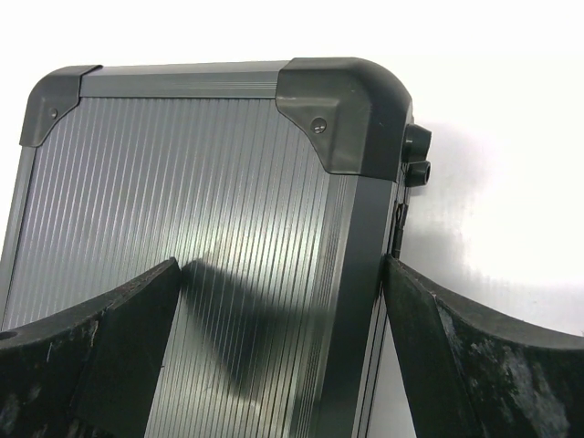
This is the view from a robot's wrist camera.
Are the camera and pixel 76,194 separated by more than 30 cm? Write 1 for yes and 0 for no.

0

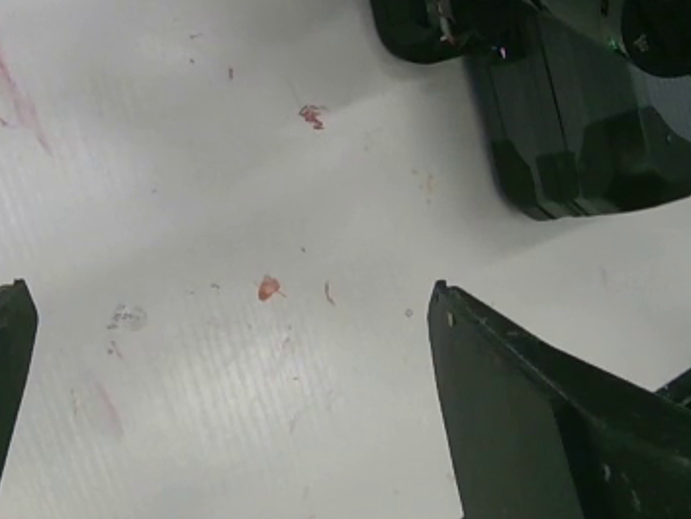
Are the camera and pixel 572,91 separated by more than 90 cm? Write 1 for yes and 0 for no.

0

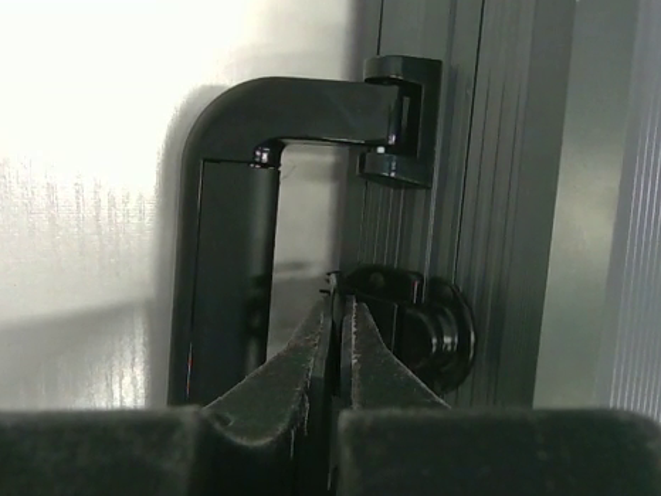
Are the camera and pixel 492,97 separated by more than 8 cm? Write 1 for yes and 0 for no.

1

